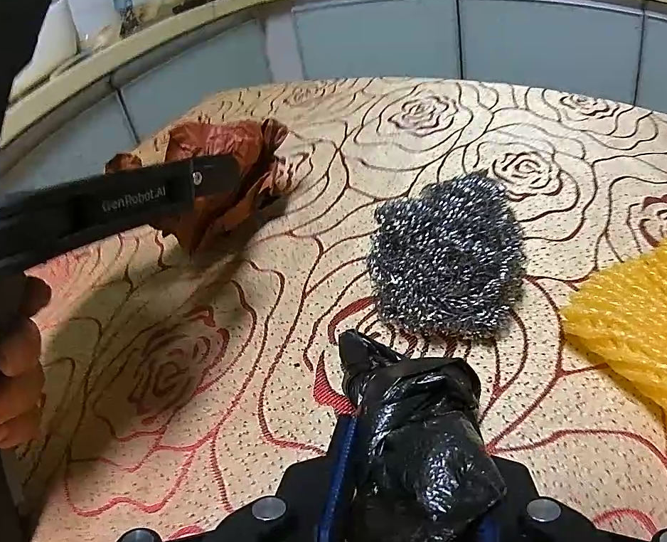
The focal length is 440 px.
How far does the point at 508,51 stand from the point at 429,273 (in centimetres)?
79.7

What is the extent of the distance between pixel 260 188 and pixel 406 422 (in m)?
0.171

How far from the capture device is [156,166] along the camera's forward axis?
0.428 feet

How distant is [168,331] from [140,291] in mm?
46

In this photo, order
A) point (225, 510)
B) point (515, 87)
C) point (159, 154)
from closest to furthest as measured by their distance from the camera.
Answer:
point (225, 510) → point (515, 87) → point (159, 154)

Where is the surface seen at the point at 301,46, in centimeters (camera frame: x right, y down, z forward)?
(-9.0, -51.6, 91.6)

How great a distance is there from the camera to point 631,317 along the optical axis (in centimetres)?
12.5

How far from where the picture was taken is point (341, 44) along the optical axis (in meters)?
0.878

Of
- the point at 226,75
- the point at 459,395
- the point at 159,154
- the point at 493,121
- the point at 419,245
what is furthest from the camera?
the point at 226,75

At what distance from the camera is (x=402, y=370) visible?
0.112m

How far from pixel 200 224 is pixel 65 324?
112mm

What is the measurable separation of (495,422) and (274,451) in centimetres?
7.7

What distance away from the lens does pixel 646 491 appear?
0.097 m

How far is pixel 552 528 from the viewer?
6.0cm

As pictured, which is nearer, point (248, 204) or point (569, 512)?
point (569, 512)

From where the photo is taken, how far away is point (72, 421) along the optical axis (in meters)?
0.174

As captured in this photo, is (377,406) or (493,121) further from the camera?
(493,121)

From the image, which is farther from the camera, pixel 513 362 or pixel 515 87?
pixel 515 87

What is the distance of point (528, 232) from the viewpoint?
19.7 centimetres

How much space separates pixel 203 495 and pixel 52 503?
0.266 ft

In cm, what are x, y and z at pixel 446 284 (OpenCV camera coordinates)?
(4.0, 0.5, 15.1)

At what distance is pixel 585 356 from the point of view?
0.461ft

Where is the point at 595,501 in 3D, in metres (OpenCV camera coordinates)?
(0.077, 0.069, 0.101)
